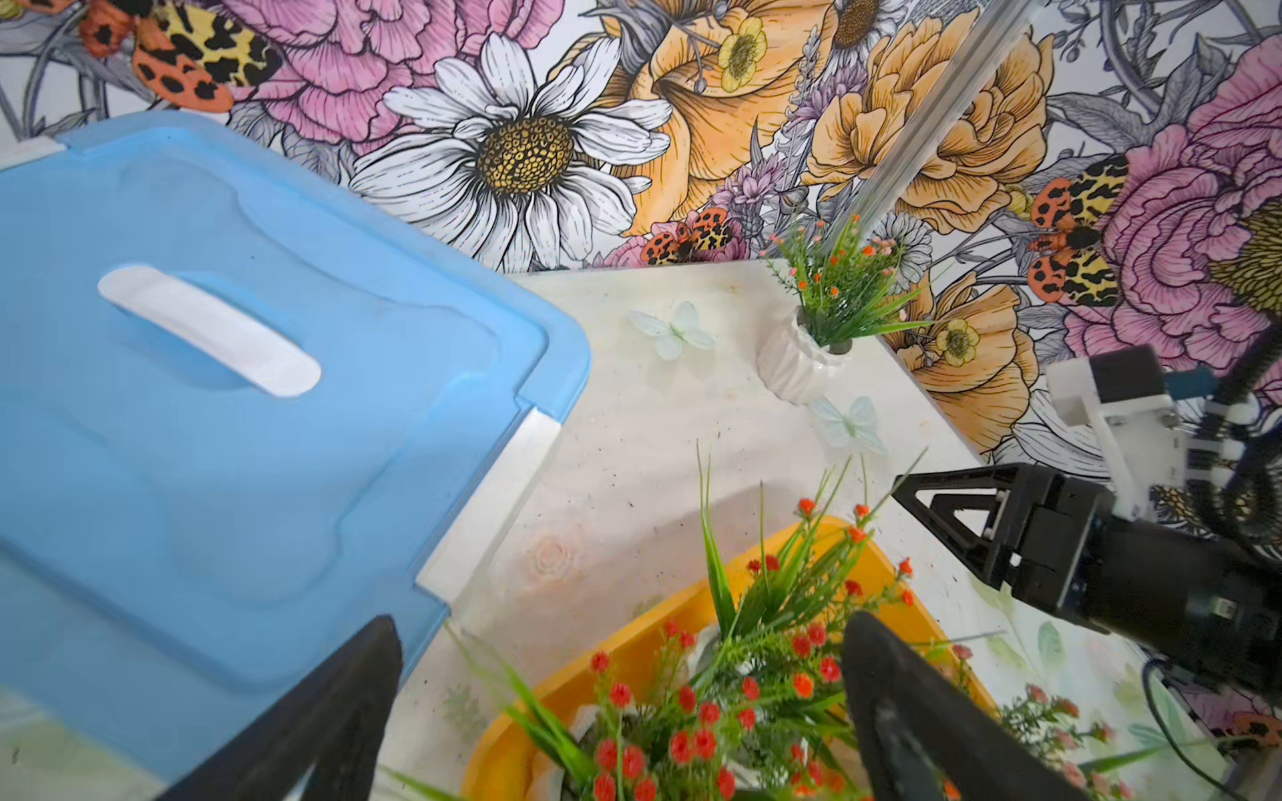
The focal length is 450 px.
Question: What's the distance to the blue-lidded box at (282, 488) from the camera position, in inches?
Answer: 7 inches or so.

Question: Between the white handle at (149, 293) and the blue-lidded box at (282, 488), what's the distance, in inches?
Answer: That's roughly 5 inches.

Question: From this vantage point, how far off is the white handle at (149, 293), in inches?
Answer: Depth: 9 inches.

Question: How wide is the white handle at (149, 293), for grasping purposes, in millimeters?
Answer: Approximately 25 millimeters.

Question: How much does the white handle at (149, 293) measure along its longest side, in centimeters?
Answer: I'd guess 12 centimeters.

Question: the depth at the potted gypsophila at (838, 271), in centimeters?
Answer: Estimated at 48 centimeters.

